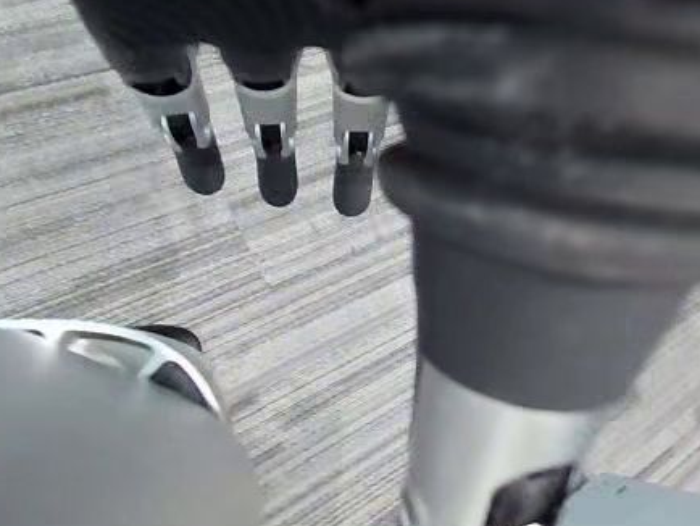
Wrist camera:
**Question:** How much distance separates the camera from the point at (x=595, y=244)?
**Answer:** It's about 4.8 cm away.

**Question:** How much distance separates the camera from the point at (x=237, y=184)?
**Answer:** It's about 57.9 cm away.

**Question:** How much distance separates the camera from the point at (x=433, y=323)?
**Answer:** It's about 6.3 cm away.

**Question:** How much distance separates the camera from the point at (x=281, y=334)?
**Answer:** It's about 57.0 cm away.

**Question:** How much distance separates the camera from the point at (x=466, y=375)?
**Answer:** It's about 6.2 cm away.

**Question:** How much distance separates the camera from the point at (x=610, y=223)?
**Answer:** It's about 4.7 cm away.

